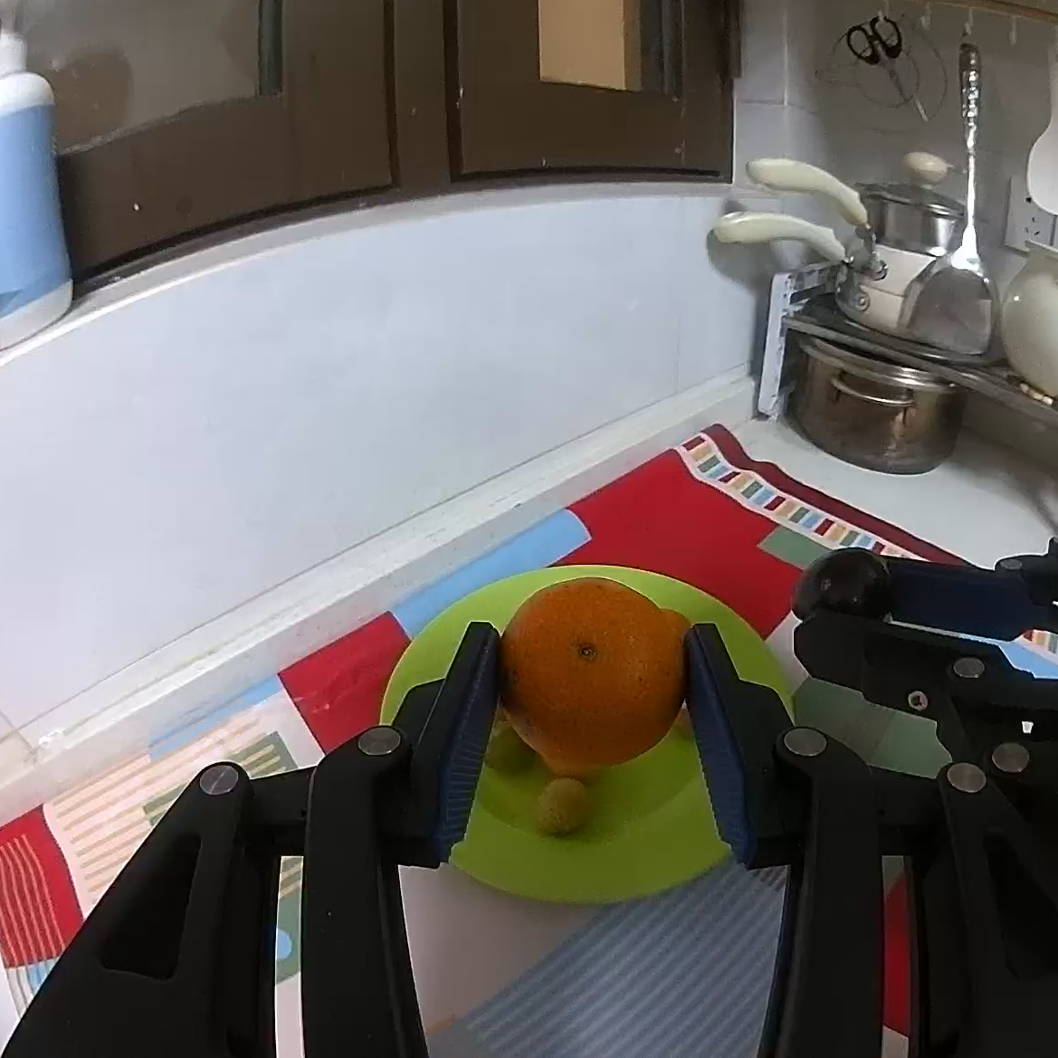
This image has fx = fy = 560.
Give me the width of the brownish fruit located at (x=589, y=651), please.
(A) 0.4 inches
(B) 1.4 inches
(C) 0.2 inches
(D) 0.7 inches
B
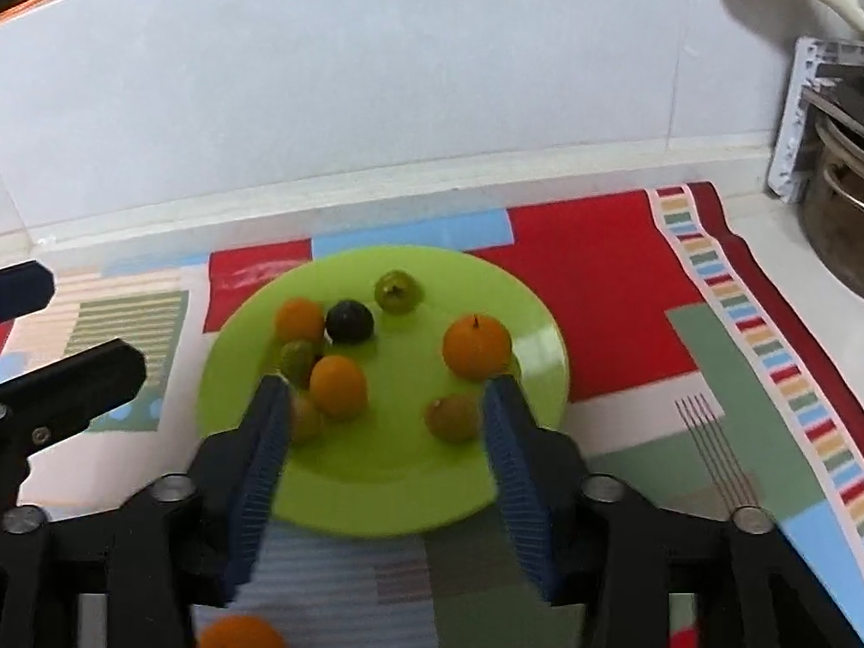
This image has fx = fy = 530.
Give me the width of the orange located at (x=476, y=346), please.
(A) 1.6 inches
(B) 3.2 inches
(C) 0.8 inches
A
